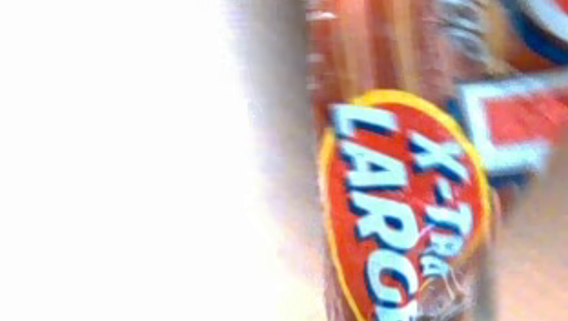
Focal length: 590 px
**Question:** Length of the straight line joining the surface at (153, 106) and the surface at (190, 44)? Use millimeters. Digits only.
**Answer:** 14

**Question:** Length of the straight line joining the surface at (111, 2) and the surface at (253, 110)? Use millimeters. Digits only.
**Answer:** 31

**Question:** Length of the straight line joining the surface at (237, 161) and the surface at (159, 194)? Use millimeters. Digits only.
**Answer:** 17

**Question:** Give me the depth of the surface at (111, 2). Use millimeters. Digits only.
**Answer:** 107

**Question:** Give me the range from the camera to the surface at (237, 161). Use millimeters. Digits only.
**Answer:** 121

